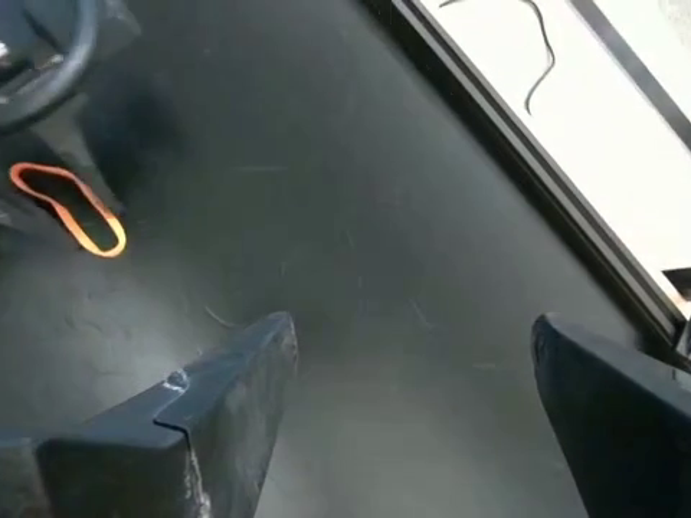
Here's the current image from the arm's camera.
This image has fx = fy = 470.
Operator: Let me know how far beyond pixel (291, 253) pixel (539, 72) sits along the viewing direction. Answer in metres. Leave out the unit.
Robot: 1.023
Operator: quick check: pixel (150, 111) or pixel (565, 107) closer to cam?
Robot: pixel (150, 111)
Operator: How far off is pixel (654, 135) from whoever took this picture, in metres? Leave out the unit.
Robot: 1.378
Operator: Estimate the distance between the camera and pixel (405, 177). Answer in metres. Leave out the unit.
Robot: 0.337
